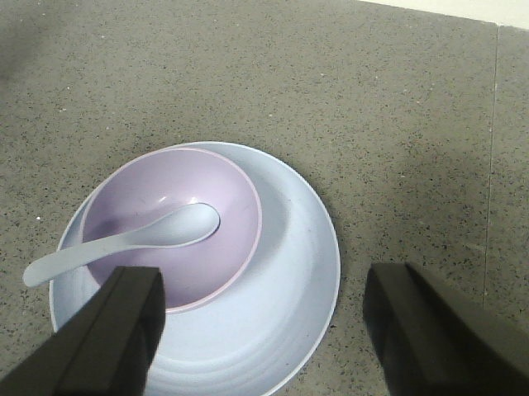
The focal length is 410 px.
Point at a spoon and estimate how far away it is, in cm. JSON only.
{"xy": [193, 222], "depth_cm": 35.5}
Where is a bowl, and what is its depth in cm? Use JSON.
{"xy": [162, 181], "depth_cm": 35.2}
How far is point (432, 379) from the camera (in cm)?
7.2
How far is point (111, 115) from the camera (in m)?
0.44
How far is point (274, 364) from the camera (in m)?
0.29
